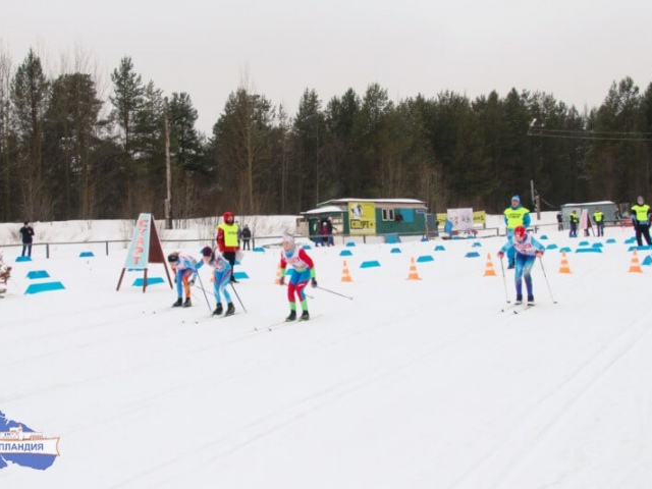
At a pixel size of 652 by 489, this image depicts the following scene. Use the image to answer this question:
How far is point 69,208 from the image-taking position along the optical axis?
1716 inches

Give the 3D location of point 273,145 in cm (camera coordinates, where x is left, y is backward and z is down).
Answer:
(578, -6429, -1094)

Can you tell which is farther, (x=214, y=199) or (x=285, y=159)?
(x=285, y=159)

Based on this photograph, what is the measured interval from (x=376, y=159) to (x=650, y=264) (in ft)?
160

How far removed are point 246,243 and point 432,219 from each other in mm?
20607

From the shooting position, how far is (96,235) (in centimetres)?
3659

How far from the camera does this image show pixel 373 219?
40494 mm

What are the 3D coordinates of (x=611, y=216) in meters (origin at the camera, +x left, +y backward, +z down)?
(-26.87, -55.40, -2.63)

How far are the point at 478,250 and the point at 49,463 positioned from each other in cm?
2583

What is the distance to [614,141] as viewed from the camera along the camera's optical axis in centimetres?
7742

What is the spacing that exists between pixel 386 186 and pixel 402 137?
7621mm

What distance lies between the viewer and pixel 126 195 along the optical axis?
47966mm

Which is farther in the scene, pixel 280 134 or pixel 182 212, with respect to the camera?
pixel 280 134

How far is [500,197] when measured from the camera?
7825cm

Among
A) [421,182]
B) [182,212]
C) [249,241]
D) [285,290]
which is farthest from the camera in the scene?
[421,182]

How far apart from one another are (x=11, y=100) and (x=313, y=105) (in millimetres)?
35612

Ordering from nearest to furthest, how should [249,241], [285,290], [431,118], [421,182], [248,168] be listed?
[285,290], [249,241], [248,168], [421,182], [431,118]

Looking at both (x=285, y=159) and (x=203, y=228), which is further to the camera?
(x=285, y=159)

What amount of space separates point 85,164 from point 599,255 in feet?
118

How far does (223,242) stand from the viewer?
620 inches

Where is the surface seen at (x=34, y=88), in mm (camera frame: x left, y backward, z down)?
(21770, -43257, -11664)

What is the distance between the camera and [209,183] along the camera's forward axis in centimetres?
6178

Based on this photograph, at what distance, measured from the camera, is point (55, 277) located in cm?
1843
